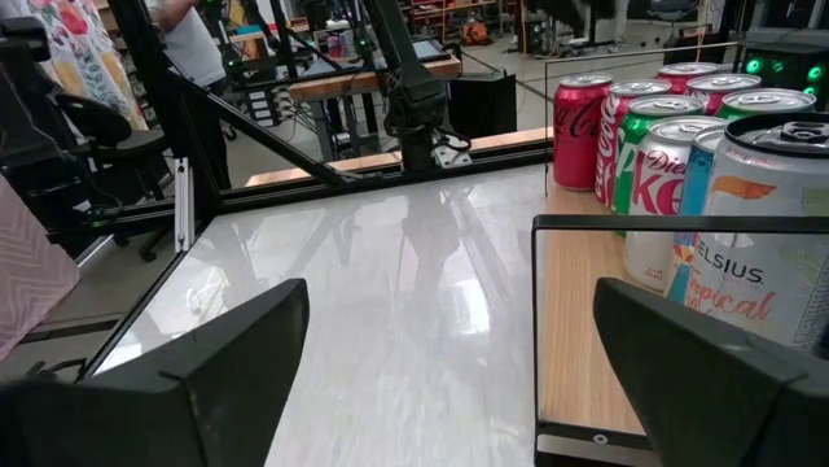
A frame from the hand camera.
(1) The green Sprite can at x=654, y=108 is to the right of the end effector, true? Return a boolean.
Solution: true
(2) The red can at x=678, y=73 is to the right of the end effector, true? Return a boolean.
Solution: true
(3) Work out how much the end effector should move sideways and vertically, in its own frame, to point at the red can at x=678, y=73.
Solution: The gripper should go 25.3 centimetres right and 5.9 centimetres up.
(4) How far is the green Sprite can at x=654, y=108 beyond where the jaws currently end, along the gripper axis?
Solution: 25.6 centimetres along the approach axis.
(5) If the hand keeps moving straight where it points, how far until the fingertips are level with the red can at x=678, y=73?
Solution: I'd say 35.0 centimetres.
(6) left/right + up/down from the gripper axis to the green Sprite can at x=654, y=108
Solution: Move 18.4 centimetres right and 3.1 centimetres up.
